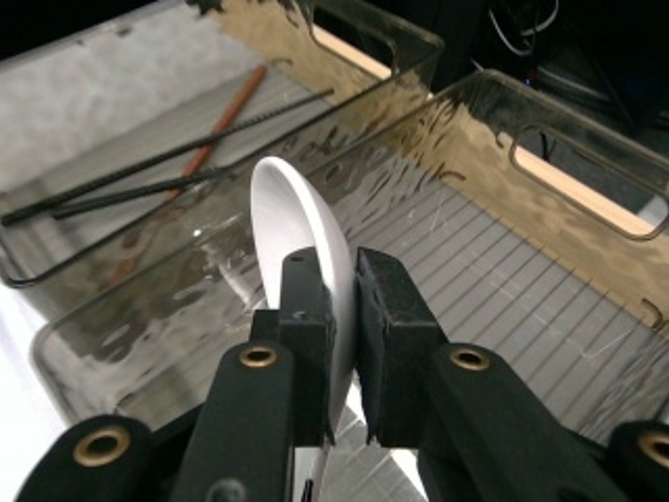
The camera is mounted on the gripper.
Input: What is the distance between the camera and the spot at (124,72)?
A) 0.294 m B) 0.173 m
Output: A
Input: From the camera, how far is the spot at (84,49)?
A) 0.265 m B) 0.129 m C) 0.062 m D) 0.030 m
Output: A
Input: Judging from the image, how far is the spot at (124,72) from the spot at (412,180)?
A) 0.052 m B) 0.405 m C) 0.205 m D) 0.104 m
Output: C
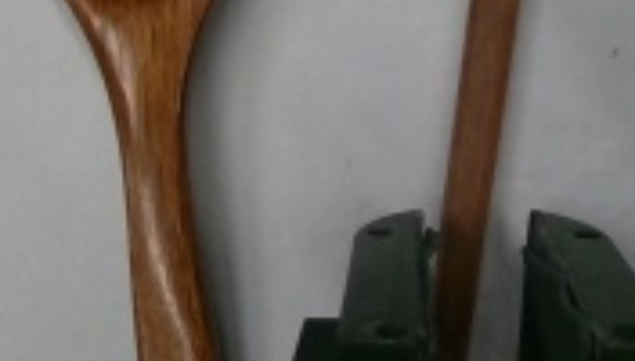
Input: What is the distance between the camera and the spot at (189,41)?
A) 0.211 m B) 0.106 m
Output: B
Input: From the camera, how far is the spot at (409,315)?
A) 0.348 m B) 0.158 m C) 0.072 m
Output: C
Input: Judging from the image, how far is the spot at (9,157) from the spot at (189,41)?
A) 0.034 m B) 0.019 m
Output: A
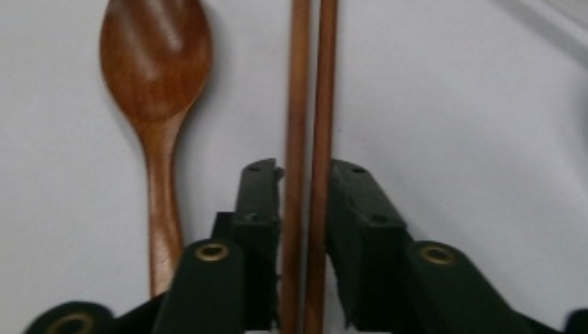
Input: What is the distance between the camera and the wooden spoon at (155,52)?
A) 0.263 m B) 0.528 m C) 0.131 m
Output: C
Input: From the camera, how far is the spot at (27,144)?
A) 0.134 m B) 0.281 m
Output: A
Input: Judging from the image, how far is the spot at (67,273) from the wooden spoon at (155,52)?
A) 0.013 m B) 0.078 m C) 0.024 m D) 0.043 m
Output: B
